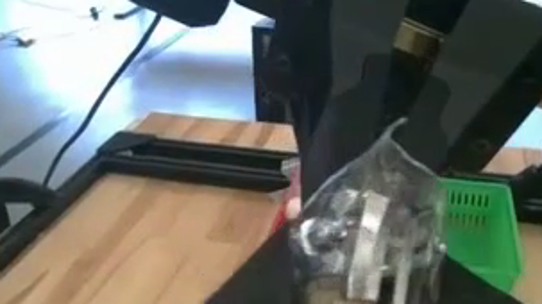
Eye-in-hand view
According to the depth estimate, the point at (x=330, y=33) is 13.8 cm from the camera.
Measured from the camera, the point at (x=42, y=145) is 280.1 cm away.
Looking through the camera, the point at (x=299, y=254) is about 8.4 cm away.
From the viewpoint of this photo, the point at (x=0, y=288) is 58.2 cm away.
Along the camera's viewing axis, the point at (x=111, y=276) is 59.2 cm out.
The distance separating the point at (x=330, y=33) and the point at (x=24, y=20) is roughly 492.1 cm.
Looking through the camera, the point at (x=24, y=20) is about 455.5 cm away.
